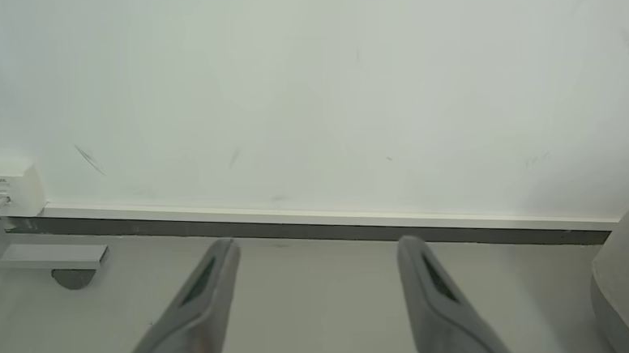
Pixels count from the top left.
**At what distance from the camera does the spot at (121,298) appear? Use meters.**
0.660

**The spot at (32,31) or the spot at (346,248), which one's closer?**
spot at (32,31)

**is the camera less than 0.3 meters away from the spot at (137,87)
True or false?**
False.

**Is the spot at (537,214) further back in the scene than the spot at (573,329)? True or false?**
True.

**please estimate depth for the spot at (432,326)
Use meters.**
0.079

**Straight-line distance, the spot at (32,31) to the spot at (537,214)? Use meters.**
0.972

